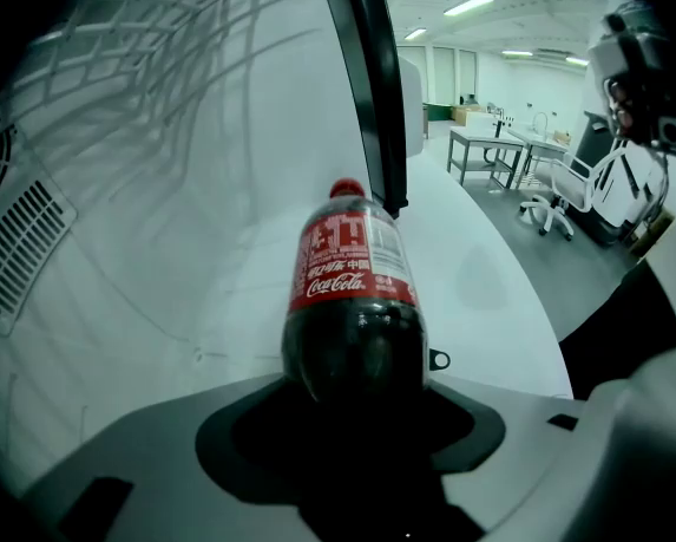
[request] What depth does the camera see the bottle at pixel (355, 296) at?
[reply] 7.3 centimeters
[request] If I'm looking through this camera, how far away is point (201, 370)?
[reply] 12.5 centimeters
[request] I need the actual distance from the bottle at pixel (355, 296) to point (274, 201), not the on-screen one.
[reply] 20.1 centimeters
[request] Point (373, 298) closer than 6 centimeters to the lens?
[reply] No
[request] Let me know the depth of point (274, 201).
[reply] 22.1 centimeters
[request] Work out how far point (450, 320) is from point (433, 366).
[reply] 4.3 centimeters
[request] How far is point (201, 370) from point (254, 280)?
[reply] 9.8 centimeters
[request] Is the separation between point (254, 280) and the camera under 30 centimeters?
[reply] Yes
